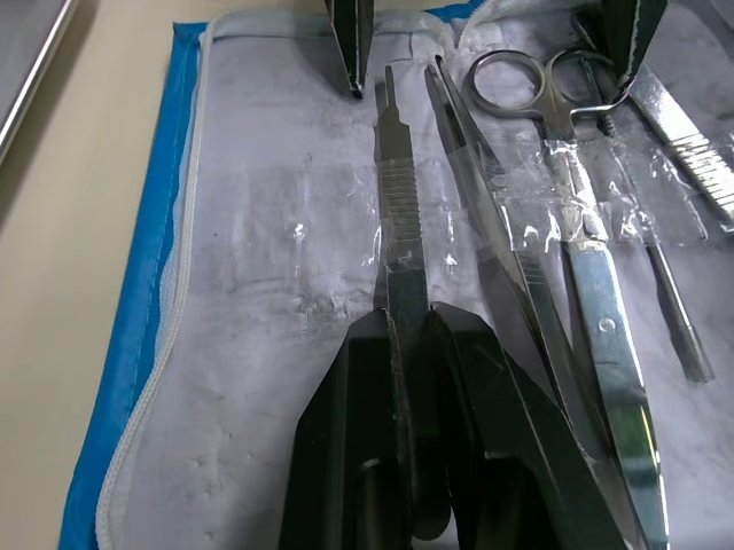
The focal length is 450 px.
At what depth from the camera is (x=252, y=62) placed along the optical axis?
0.150m

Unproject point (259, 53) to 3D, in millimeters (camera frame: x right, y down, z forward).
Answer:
(-36, -74, 152)

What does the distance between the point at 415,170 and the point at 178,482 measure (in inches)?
3.72

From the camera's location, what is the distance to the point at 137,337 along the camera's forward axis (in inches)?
4.24

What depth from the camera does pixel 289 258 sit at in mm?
117

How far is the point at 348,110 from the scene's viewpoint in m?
0.138

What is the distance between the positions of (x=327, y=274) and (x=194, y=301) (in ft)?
0.113

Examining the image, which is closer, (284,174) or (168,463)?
(168,463)

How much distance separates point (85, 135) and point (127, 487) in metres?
0.117

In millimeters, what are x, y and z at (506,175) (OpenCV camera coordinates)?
(37, -26, 120)

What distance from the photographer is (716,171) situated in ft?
0.377

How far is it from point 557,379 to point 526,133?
7.1cm

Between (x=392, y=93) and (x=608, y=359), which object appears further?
(x=392, y=93)

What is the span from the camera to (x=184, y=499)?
9.3 cm

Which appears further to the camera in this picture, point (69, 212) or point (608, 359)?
point (69, 212)

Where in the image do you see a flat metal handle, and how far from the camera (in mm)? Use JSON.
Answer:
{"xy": [396, 219], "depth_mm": 117}

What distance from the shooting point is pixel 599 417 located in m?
0.091

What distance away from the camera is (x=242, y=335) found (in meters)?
0.109
